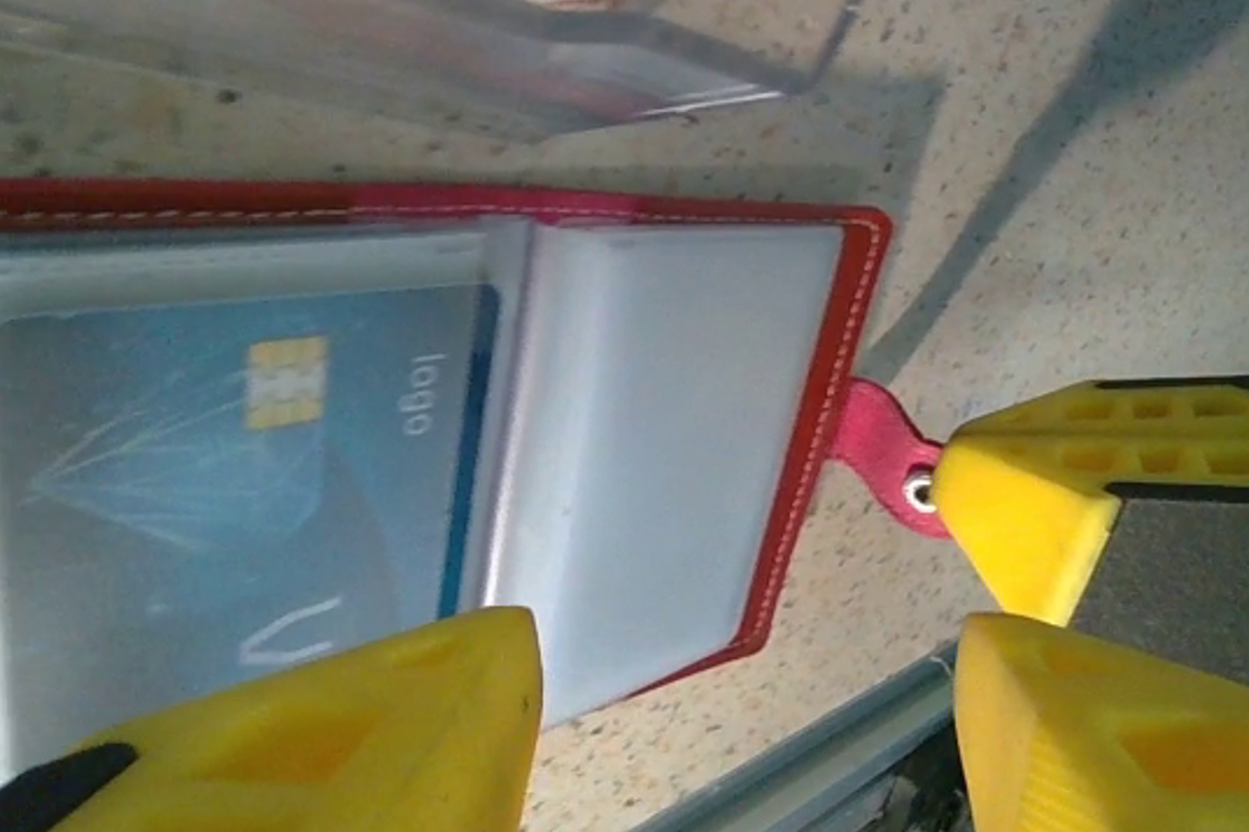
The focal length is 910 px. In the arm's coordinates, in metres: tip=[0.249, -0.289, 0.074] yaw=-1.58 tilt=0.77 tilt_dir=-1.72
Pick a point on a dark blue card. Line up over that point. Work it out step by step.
Dark blue card: at (224, 443)
Going straight down, the gripper lands at: (485, 425)
Gap right in the image ≈ -0.030 m
Gap up in the image ≈ 0.015 m
Image right, in the arm's axes = (cos(yaw), sin(yaw)) = (cos(-1.58), sin(-1.58)) = (-0.009, -1.000)
Image up, in the arm's axes = (-sin(yaw), cos(yaw)) = (1.000, -0.009)
Move = gap right * image right + gap up * image up = -0.030 * (-0.009, -1.000) + 0.015 * (1.000, -0.009) = (0.015, 0.030) m
Goal = tip + move = (0.249, -0.289) + (0.015, 0.030) = (0.264, -0.259) m
Length of the move = sqrt(0.015^2 + 0.030^2) = 0.034 m
Lined up to begin with (within 0.02 m)? 0.034 >= 0.02, so no
